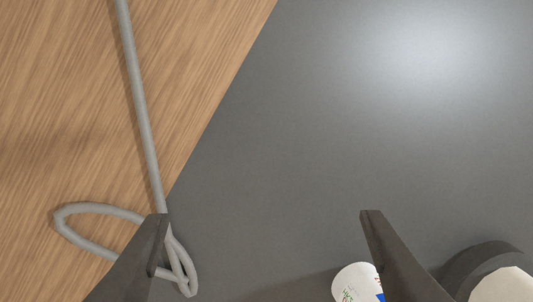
Measured from the camera, pixel (239,117) is 23 centimeters away.
Measured from the camera, pixel (355,110) is 25 centimeters away.
Measured from the camera, pixel (240,21) is 21 centimeters away.
Laterally, pixel (355,110) lies away from the gripper tips by 6 centimeters right.
